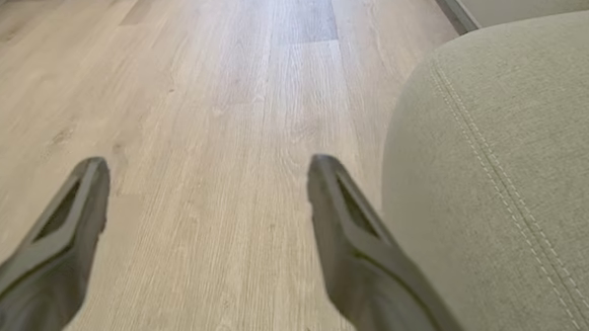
Query: Of point (288, 109) and point (170, 183), which sits deeper in the scene?
Result: Point (288, 109) is the farther one.
Query: Of point (146, 82) and point (290, 134), which sits deeper in the scene?
Result: Point (146, 82) is the farther one.
Query: Of point (118, 233) and point (250, 58), which sits deeper in the scene?
Result: Point (250, 58) is the farther one.
Query: Can you tell how far point (207, 52) is from the camera? Round it.
Result: I'd estimate 139 cm.
